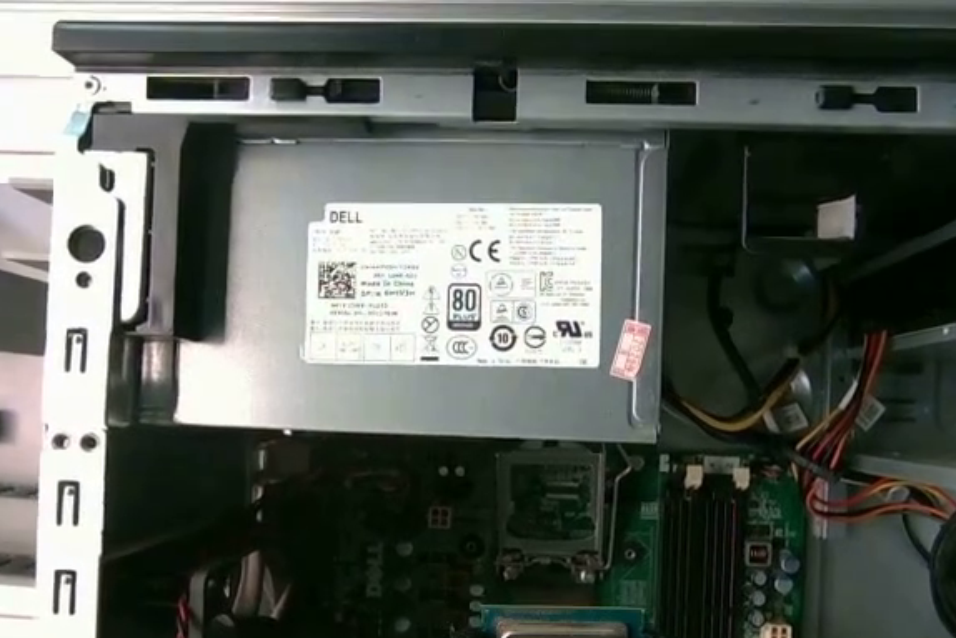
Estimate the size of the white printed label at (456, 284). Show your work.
Real size ≈ 7.7 cm
Endpoints: (309, 283), (601, 286)
Size in the image = sqrt((601 - 309)^2 + (286 - 283)^2) = 292 px
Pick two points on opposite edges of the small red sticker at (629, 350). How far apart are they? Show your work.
Real size ≈ 1.5 cm
Endpoints: (622, 378), (638, 322)
Size in the image = sqrt((638 - 622)^2 + (378 - 322)^2) = 58 px
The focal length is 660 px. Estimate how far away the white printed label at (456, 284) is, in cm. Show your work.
Distance = focal length * real size / size in the image = 660 * 7.7 / 292 = 17.4 cm
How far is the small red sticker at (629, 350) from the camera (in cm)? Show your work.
Distance = focal length * real size / size in the image = 660 * 1.5 / 58 = 17.1 cm
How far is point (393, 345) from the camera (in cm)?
17.3
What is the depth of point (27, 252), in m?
0.337
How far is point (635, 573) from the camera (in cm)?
30.8
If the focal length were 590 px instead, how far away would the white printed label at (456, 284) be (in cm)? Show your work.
Distance = focal length * real size / size in the image = 590 * 7.7 / 292 = 15.6 cm
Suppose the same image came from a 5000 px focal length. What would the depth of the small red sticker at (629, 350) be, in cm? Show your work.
Distance = focal length * real size / size in the image = 5000 * 1.5 / 58 = 129.3 cm
